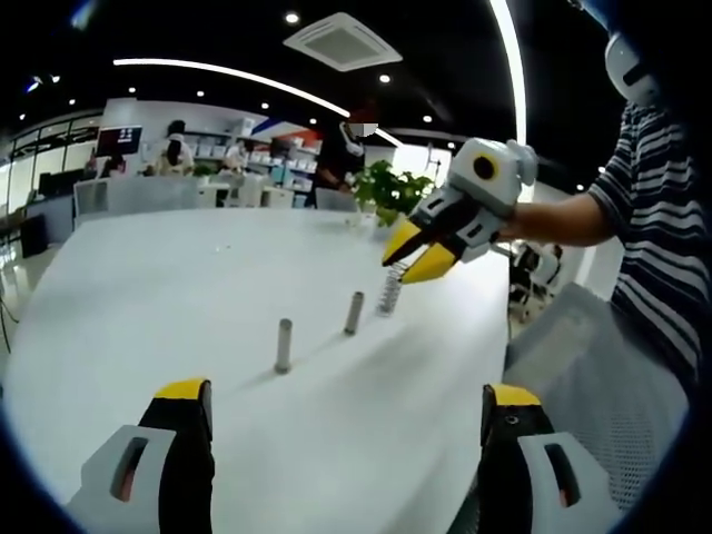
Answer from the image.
distance from camera to the point at column 394, row 337? A rough figure will do. Reply in plain English. -> Roughly 1 foot.
Compute the depth of the point at column 246, row 198 in camera coordinates. A rough figure will do. Reply in plain English. -> I'd estimate 8 feet.
What's the z-distance of the point at column 167, row 276 from the camera? A rough figure will do. Reply in plain English. -> Somewhere near 1 foot.
Camera-wise, the point at column 428, row 179 or the point at column 334, row 193, which is closer? Reply in plain English. -> It's the point at column 428, row 179.
How far away from the viewer does the point at column 191, row 129 sit? A rough figure will do. Reply in plain English. -> 10 feet, roughly.
Checking: how far is the point at column 437, row 95 from my camera right now? A rough figure will do. Reply in plain English. -> It's about 9 feet away.
